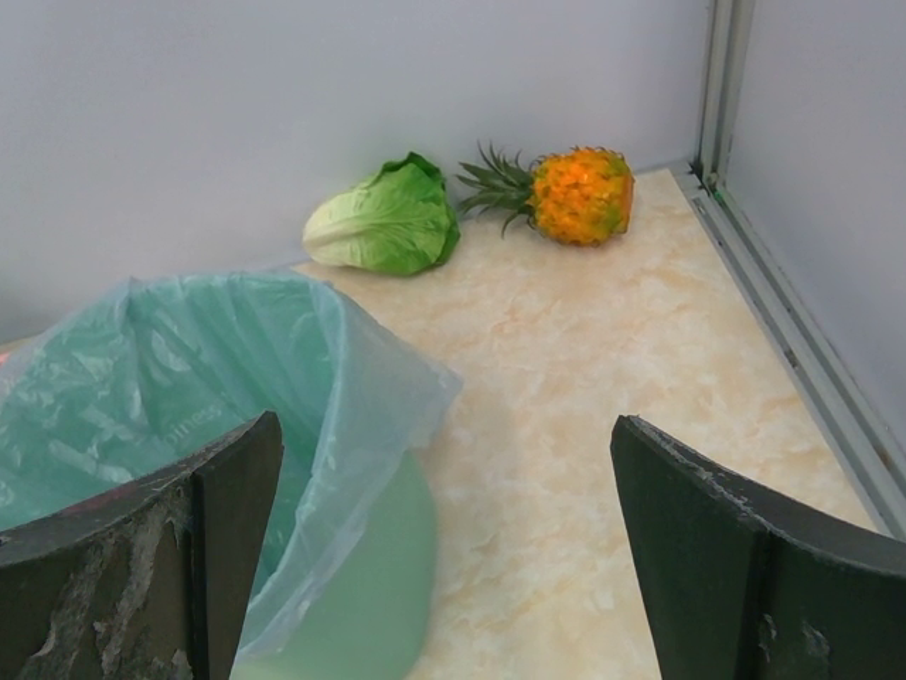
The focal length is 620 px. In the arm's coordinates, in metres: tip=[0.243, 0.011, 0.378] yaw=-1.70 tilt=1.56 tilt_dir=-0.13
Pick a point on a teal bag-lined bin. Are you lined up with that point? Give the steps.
Teal bag-lined bin: pixel (193, 353)
Going straight down, the gripper lands: below the picture
Error right in the picture ≈ -0.210 m
Error up in the picture ≈ 0.175 m
Picture right, in the arm's axes = (cos(yaw), sin(yaw)) = (cos(-1.70), sin(-1.70)) = (-0.129, -0.992)
Picture up, in the arm's axes = (-sin(yaw), cos(yaw)) = (0.992, -0.129)
Move = error right × picture right + error up × picture up = -0.210 × (-0.129, -0.992) + 0.175 × (0.992, -0.129) = (0.201, 0.186) m
Goal = tip + move = (0.243, 0.011) + (0.201, 0.186) = (0.444, 0.197) m
Distance to move = √(0.201² + 0.186²) = 0.274 m
Lined up (within 0.02 m)? 0.274 ≥ 0.02, so no
